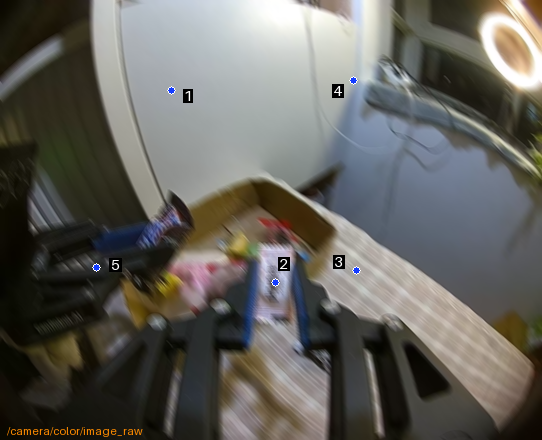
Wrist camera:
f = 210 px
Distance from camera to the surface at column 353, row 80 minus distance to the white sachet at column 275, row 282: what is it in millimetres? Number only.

399

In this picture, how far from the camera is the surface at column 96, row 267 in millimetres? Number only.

87

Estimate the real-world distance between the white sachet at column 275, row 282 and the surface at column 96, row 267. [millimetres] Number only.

110

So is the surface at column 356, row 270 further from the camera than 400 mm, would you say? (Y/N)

N

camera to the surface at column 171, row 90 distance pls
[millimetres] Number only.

247

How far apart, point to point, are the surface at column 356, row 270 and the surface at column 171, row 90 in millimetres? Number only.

383

